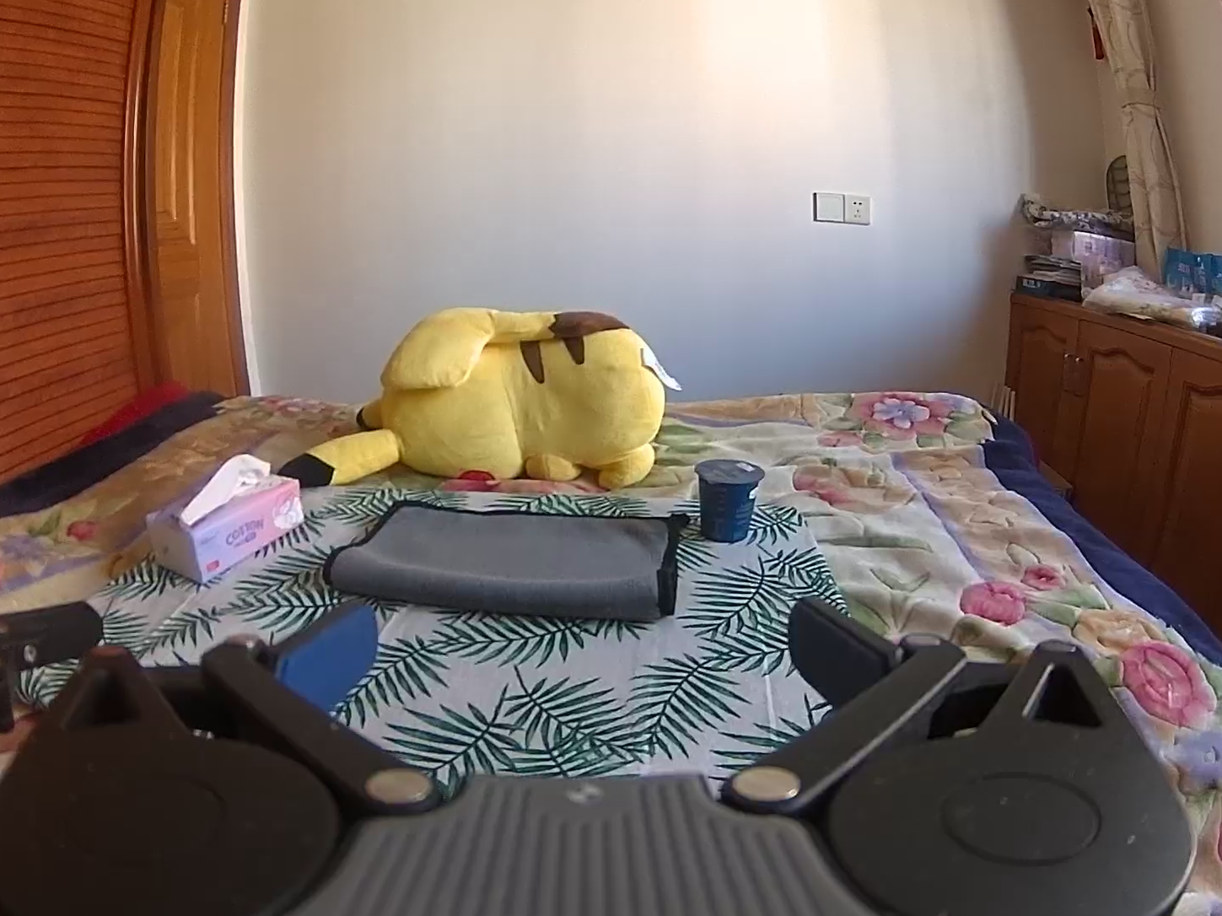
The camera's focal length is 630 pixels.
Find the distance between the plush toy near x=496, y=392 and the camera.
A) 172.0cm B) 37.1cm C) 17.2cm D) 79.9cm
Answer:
D)
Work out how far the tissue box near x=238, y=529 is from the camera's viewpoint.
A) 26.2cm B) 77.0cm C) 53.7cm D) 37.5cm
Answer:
C)
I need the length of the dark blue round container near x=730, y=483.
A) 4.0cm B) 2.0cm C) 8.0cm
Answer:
C)
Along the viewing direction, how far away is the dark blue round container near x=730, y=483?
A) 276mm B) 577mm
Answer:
B)
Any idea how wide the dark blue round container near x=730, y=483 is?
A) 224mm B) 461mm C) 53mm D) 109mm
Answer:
C)
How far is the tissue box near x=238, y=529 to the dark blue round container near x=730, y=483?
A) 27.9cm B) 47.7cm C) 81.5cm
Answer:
B)
